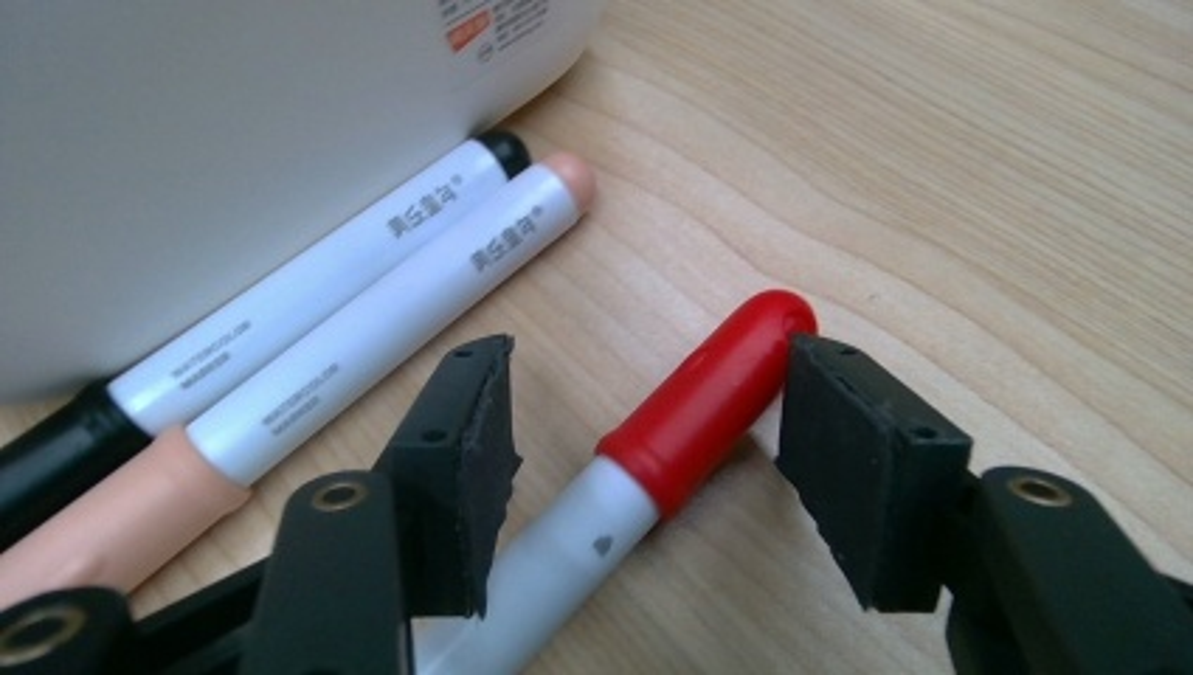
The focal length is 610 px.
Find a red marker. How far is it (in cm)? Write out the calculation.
Position in the image: (704, 395)
Opposite edges: (591, 468), (652, 527)
Apparent size = √((652 − 591)² + (527 − 468)²) = 85 px
True size ≈ 1.4 cm
Distance from the camera = focal length × true size / apparent size = 610 × 1.4 / 85 = 10.0 cm
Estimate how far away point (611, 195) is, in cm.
14.1
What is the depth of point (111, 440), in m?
0.100
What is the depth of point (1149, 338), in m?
0.123
